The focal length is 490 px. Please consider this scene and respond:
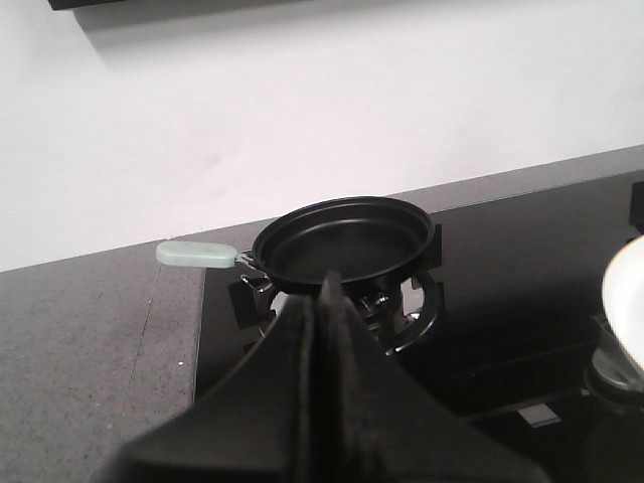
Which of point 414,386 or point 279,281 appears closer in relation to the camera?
point 414,386

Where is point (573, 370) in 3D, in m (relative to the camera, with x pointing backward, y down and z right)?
(-0.377, 0.115, 0.189)

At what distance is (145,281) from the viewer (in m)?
0.61

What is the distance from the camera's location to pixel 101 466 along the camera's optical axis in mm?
364

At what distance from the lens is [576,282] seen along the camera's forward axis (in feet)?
1.55

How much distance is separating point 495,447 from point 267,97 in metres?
0.64

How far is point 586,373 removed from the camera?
1.219ft

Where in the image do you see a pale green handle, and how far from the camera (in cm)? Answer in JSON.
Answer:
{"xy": [196, 256], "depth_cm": 40.2}

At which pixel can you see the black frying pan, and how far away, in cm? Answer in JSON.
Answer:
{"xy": [343, 242], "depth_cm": 50.2}

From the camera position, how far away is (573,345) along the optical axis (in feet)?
1.31

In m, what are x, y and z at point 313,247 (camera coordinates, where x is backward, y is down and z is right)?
(-0.501, 0.028, -0.010)

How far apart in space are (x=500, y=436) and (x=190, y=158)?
51.2 centimetres

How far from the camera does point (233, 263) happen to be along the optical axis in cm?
41.8

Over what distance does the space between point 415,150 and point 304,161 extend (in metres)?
0.17

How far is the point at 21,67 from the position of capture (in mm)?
592

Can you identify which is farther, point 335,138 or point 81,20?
point 335,138

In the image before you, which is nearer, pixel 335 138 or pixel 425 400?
pixel 425 400

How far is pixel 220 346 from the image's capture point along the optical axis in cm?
46.9

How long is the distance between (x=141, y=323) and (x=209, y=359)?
0.12m
